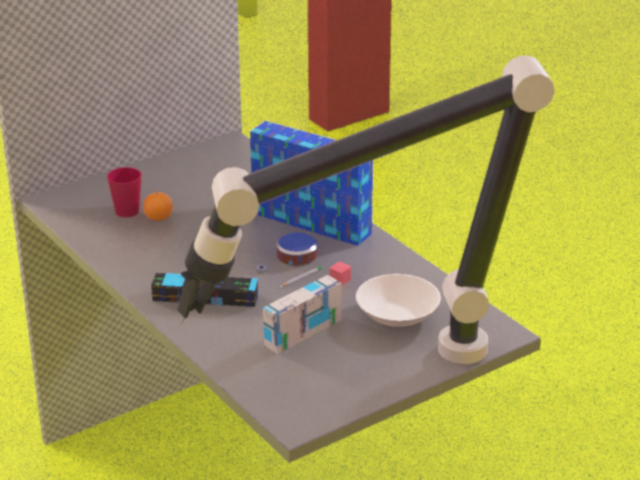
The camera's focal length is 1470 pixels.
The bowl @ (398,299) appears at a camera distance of 2.90 meters.
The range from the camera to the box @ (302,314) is 2.75 meters.
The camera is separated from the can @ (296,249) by 3.01 meters.
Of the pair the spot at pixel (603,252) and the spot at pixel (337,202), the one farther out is the spot at pixel (603,252).
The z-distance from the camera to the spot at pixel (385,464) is 3.55 meters.
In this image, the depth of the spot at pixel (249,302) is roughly 2.88 meters.
